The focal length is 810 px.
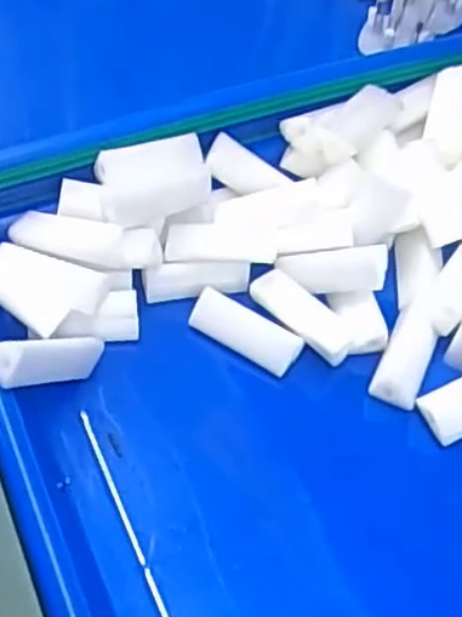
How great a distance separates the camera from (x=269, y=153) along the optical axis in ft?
1.23

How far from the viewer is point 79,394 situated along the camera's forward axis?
0.32 metres

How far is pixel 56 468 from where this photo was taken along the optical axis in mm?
301

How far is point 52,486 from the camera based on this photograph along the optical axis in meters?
0.30

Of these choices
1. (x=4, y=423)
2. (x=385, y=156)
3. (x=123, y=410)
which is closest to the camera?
(x=4, y=423)

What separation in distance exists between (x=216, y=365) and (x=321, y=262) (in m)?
0.06

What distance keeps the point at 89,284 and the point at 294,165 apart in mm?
116

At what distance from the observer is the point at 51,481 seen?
0.978ft

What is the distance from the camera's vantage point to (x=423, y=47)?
40.4 centimetres

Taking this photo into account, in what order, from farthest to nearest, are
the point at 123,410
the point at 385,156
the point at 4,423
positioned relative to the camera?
the point at 385,156
the point at 123,410
the point at 4,423

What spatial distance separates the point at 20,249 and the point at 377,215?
156 millimetres

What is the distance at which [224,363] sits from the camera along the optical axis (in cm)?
34.4

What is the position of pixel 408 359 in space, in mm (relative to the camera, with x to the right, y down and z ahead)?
(72, 20, 343)

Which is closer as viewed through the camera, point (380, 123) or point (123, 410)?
point (123, 410)

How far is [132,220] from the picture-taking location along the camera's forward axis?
33.0 cm

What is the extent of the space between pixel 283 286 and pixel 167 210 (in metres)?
0.06

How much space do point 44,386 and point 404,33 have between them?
10.54 inches

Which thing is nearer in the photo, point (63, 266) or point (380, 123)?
point (63, 266)

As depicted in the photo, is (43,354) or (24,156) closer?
(43,354)

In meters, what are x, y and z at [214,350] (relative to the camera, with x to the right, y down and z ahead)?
(-0.007, 0.018, 0.344)

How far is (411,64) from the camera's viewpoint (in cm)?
40.0

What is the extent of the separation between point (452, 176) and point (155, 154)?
0.13m

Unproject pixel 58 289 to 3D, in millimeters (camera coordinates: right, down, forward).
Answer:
(-68, -8, 315)
